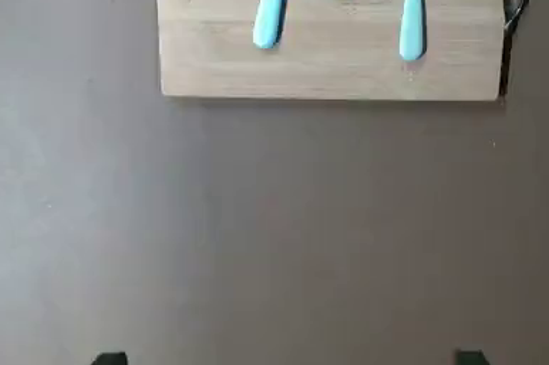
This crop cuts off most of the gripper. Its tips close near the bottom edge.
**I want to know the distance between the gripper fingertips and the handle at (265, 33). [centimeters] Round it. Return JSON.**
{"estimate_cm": 42}

